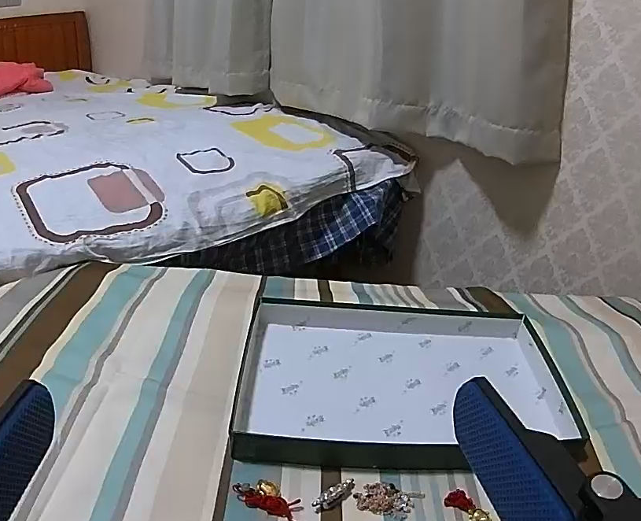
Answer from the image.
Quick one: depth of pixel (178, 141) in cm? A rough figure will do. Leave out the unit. 105
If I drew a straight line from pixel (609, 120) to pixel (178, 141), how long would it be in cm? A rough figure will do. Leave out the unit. 96
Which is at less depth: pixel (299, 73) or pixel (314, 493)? pixel (314, 493)
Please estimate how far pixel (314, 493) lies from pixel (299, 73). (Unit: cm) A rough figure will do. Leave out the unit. 118
